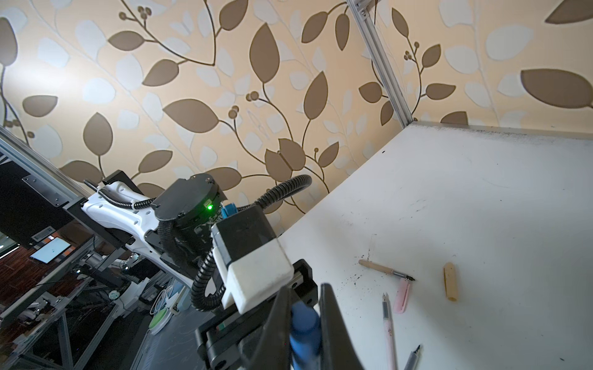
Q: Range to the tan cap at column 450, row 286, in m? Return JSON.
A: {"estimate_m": 0.331}
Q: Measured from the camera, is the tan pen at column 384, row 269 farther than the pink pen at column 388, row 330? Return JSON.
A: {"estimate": true}
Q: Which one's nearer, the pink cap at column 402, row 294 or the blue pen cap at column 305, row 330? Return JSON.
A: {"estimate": "blue pen cap"}
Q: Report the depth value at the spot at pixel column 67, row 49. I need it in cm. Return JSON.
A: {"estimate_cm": 53.6}
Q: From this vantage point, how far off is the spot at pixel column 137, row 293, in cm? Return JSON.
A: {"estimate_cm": 112.1}
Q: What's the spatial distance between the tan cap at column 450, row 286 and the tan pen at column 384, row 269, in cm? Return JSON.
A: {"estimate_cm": 11.2}
